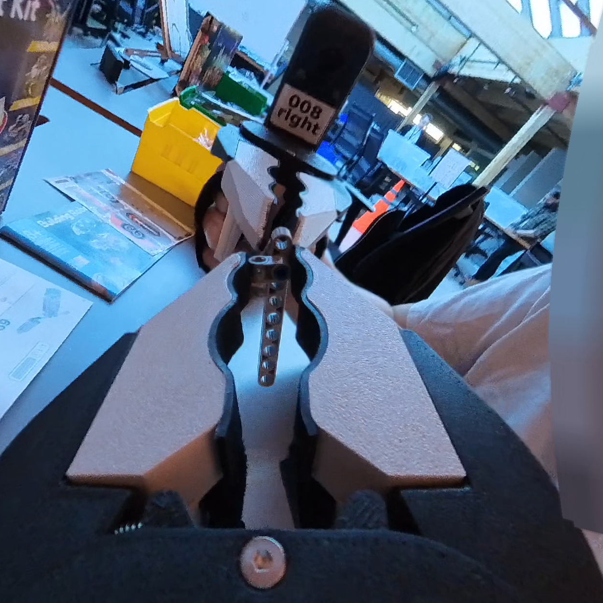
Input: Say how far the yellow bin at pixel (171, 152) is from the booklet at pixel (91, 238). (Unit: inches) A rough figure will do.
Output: 10 in
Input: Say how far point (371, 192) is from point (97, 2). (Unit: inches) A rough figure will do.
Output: 146 in
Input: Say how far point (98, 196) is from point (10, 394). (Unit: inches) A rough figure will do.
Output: 13 in
